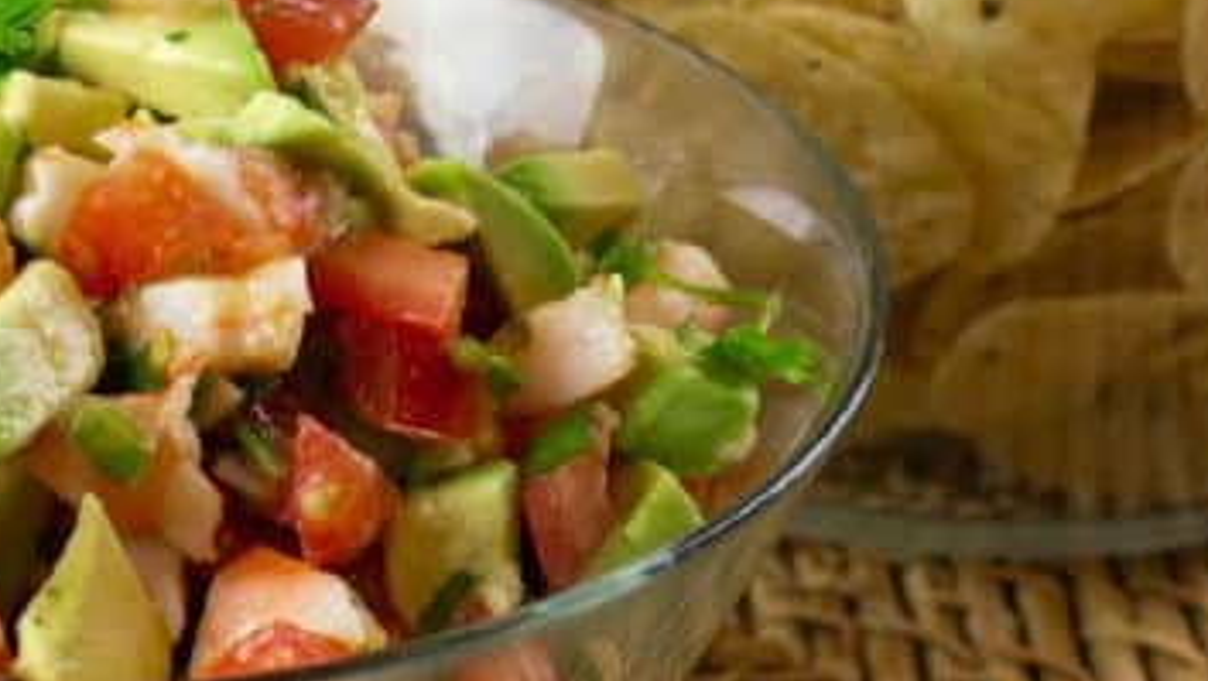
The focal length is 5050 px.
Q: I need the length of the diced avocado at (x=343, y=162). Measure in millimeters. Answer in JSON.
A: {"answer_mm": 27}
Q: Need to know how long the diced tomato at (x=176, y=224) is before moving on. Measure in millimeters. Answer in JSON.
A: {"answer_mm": 27}
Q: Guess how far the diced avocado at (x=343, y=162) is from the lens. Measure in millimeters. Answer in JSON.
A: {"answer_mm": 531}
